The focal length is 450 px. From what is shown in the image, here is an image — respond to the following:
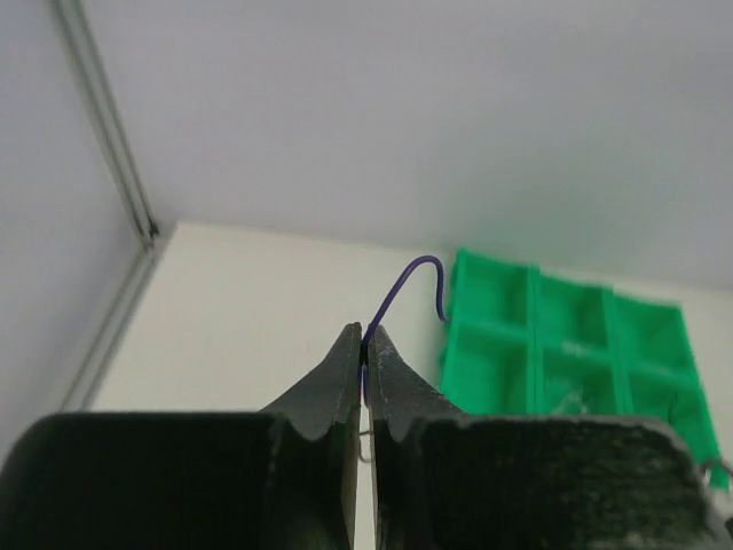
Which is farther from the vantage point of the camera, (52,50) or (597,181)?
(597,181)

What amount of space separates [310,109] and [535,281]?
0.429m

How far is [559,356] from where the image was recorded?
25.20 inches

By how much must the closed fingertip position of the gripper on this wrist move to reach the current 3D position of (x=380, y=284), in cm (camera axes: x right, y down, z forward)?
(2.1, -1.3, 61.5)

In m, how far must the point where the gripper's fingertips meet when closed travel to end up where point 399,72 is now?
0.511

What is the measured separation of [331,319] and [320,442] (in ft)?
2.192

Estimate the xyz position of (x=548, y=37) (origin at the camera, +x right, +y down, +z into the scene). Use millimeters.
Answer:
(212, -290, 527)

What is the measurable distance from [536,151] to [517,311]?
242mm

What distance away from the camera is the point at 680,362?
657mm

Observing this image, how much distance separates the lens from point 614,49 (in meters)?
0.533

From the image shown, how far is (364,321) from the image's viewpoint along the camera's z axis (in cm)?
71.2

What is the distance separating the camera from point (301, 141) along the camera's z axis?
0.661m

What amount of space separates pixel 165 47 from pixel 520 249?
632mm

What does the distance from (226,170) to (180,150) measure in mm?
72

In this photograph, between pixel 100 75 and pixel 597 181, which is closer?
pixel 100 75

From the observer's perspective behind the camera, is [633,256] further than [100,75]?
Yes

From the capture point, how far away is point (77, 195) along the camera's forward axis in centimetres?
61.4

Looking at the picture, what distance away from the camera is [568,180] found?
0.687 metres

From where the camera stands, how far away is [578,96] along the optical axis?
581 millimetres

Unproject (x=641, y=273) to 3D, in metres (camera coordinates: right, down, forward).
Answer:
(0.513, -0.017, 0.839)

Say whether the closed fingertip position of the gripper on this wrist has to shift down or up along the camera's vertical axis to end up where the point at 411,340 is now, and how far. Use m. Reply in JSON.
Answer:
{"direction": "down", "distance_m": 0.074}

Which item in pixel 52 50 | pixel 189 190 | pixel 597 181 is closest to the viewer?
pixel 52 50

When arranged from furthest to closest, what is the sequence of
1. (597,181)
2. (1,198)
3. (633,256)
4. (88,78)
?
(633,256), (597,181), (88,78), (1,198)

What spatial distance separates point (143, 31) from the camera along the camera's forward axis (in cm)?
55.2

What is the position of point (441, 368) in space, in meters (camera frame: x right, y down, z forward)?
(0.099, 0.119, 0.619)

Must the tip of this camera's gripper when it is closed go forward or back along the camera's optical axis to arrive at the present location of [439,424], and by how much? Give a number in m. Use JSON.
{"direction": "back", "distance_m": 0.116}

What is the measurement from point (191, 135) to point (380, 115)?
0.284 metres
